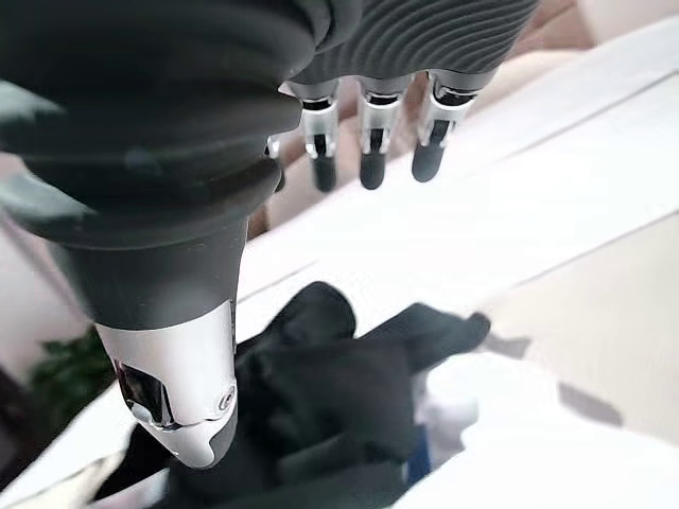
More than 500 millimeters between the camera and pixel 507,422? -> no
More than 580 millimeters between the camera and pixel 330,351? -> no
More than 90 millimeters between the camera and pixel 547,365? -> yes
More than 800 millimeters between the camera and pixel 516,255? -> no
More than 400 millimeters between the camera and pixel 430,232? -> yes
More than 600 millimeters between the camera and pixel 542,339? -> no
